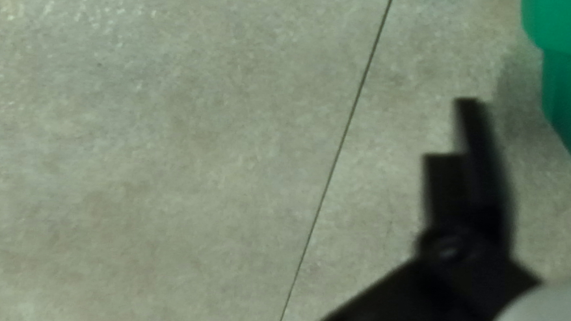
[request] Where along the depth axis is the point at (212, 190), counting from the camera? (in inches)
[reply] about 7.5in
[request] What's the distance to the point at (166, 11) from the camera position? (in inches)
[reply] about 6.6in
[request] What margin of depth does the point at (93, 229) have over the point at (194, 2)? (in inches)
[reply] about 1.3in
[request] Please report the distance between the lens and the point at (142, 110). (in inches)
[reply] about 7.1in
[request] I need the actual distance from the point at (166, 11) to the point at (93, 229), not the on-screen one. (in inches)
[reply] about 2.6in
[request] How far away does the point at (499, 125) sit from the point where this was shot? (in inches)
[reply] about 6.9in
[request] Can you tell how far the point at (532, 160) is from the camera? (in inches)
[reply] about 7.1in
